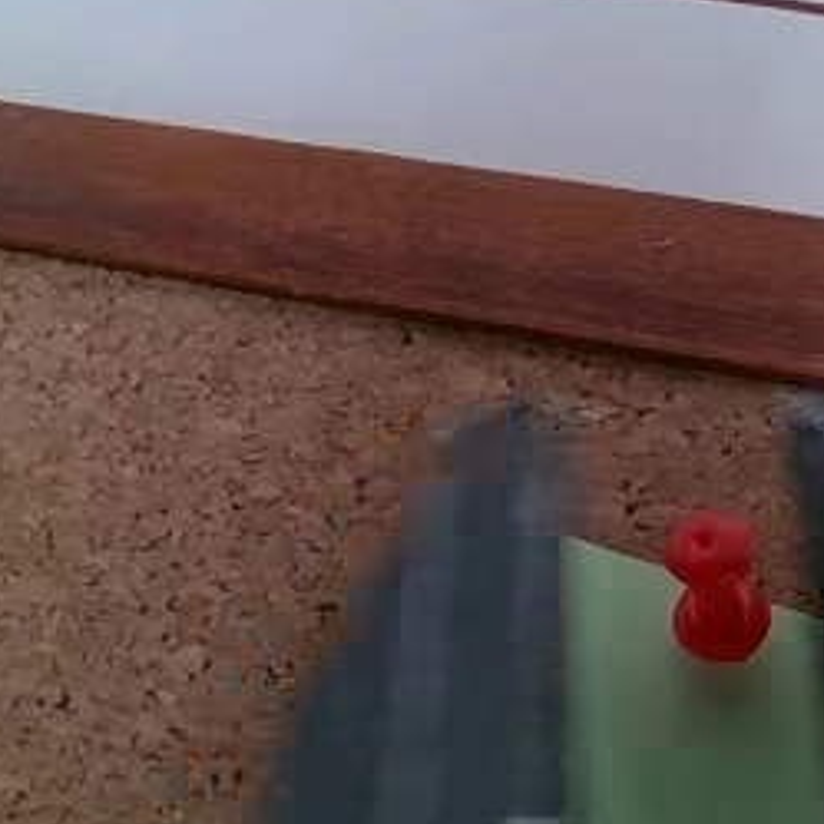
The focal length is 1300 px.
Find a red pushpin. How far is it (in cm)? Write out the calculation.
Location: (723, 617)
Edge pixels: (708, 509), (726, 661)
Size in pixels = √((726 - 708)² + (661 - 509)²) = 153 px
Actual size ≈ 1.3 cm
Distance = focal length · actual size / size in pixels = 1300 · 1.3 / 153 = 11.0 cm
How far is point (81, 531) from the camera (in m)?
0.122
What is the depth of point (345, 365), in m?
0.131
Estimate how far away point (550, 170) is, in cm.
15.7
